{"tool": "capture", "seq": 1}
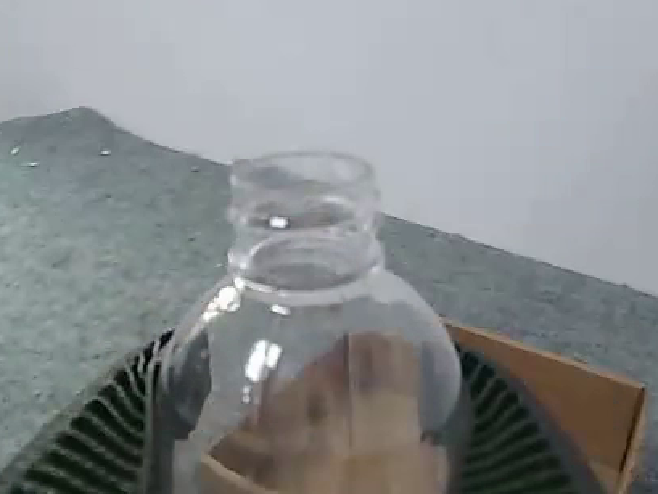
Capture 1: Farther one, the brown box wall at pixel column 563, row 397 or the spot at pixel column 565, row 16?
the spot at pixel column 565, row 16
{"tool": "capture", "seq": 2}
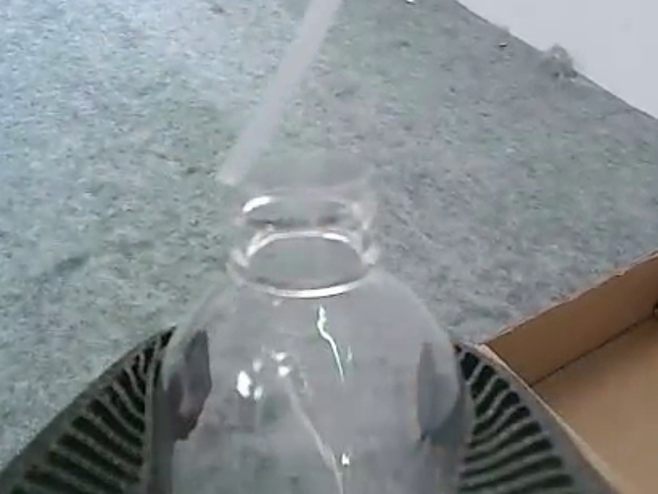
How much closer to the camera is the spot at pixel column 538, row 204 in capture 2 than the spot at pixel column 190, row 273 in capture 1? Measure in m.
0.106 m
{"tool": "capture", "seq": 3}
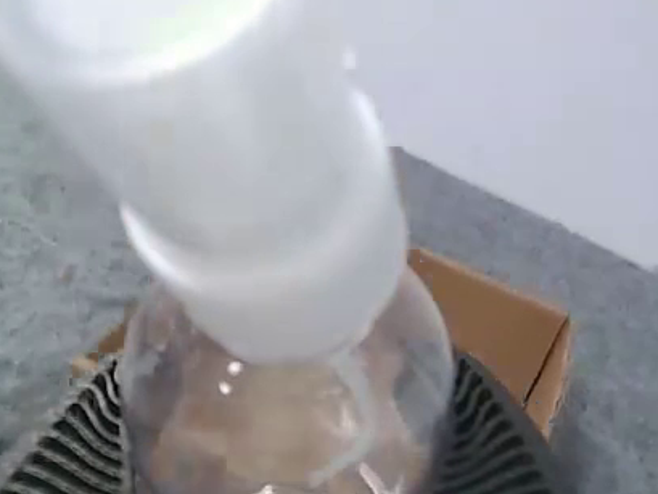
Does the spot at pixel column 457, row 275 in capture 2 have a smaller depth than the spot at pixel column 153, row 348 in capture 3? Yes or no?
no
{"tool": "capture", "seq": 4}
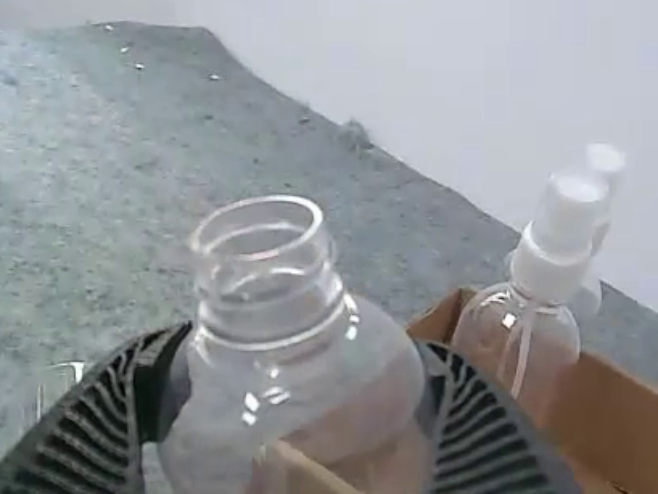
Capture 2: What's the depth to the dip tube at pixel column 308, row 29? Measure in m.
0.599 m
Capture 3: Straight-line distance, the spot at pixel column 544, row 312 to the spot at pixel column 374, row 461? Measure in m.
0.265 m
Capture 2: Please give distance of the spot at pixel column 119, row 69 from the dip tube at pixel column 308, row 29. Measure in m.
0.176 m
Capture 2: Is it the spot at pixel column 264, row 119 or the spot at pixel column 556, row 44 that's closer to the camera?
the spot at pixel column 264, row 119
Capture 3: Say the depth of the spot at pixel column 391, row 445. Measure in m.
0.098 m
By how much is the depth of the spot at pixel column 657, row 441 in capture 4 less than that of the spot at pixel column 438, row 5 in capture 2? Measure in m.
0.367 m
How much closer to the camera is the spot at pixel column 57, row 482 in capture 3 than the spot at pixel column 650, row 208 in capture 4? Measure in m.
0.395 m
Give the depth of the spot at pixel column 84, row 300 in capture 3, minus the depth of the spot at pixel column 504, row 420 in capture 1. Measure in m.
0.253 m
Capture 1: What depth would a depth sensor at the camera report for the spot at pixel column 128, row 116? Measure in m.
0.786 m
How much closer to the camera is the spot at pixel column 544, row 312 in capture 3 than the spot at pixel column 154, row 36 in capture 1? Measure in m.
0.364 m
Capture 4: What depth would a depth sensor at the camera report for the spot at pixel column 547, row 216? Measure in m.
0.229 m
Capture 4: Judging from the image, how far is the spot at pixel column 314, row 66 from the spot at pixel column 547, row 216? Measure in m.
0.468 m
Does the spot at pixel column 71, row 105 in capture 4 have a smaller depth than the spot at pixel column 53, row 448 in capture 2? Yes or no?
no
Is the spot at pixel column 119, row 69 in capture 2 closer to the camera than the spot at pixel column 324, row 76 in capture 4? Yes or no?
yes
